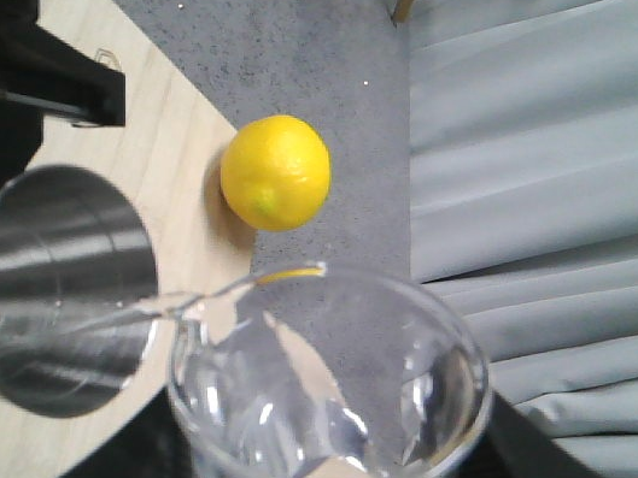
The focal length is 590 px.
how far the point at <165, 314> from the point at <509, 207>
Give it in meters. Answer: 0.597 meters
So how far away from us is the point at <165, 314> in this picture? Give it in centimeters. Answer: Estimated at 12.9 centimeters.
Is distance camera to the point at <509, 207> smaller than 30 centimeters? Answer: No
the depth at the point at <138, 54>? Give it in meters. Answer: About 0.323 meters from the camera.
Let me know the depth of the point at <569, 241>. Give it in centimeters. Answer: Its depth is about 62.7 centimeters.
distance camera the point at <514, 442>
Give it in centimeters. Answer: 8.3 centimeters from the camera.
